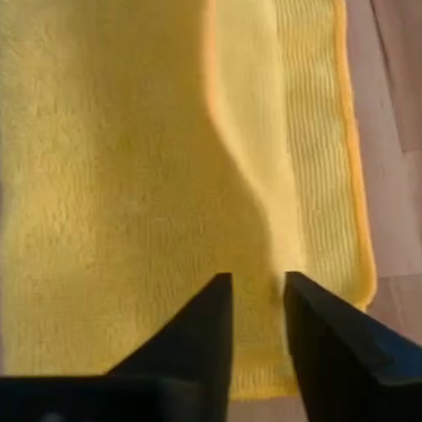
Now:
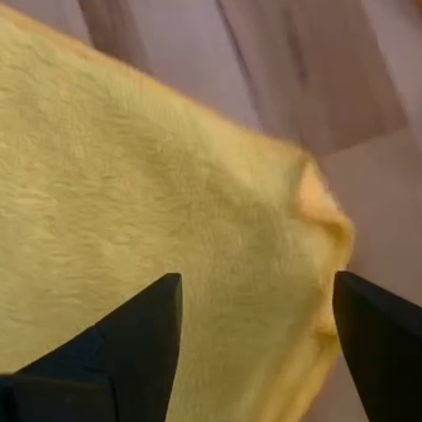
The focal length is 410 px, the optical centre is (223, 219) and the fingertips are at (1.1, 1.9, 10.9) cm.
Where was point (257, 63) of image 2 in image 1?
[398, 68]
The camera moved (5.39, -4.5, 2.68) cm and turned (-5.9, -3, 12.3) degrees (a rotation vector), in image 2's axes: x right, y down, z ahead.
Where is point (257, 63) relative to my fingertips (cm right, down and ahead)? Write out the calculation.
Same point in image 1: (398, 68)
Lens distortion: small
Without the rotation = (398, 68) rotated by (5.9, 3, -12.3) degrees = (389, -25)
Disparity in x = 389 − 257 = 132 px
Pixels from centre = 389 − 223 = 166 px
Depth = (focal length × move right − pixels from centre × move ahead) ÷ disparity = (410 × 5.39 − 166 × 2.68) ÷ 132 = (2209.9 − 444.88) ÷ 132 = 1765.02 ÷ 132 = 13.4 cm
Right of the camera = (x − centre x) × depth ÷ focal length = (257 − 223) × 13.4 ÷ 410 = 1.1 cm
Down from the camera = (y − centre y) × depth ÷ focal length = (63 − 219) × 13.4 ÷ 410 = -5.1 cm
Offset = (right, down, depth) − fingertips = (1.1, -5.1, 13.4) − (1.1, 1.9, 10.9) = (0.0, -7.0, 2.5) cm
Would closing now pinch that exact spot? no
